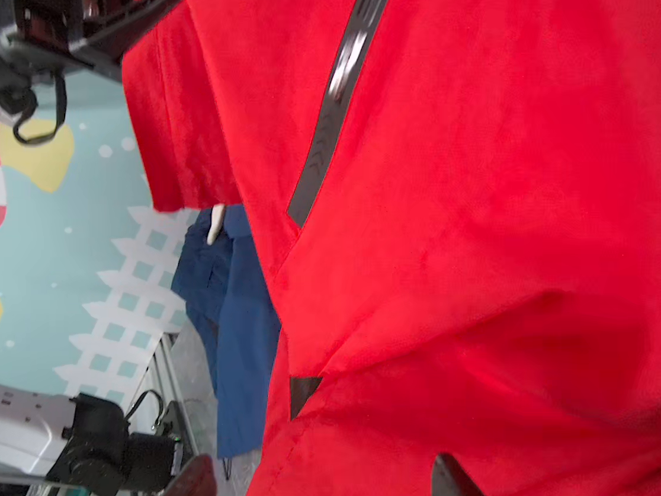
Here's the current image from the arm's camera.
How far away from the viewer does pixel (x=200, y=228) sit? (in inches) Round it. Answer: 24
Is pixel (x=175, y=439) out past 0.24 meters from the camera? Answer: Yes
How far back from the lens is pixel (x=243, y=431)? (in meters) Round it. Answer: 0.38
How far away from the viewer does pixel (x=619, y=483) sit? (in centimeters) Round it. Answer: 15
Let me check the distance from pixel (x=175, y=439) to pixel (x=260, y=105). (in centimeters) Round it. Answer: 49
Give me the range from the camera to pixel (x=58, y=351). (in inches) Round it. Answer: 27
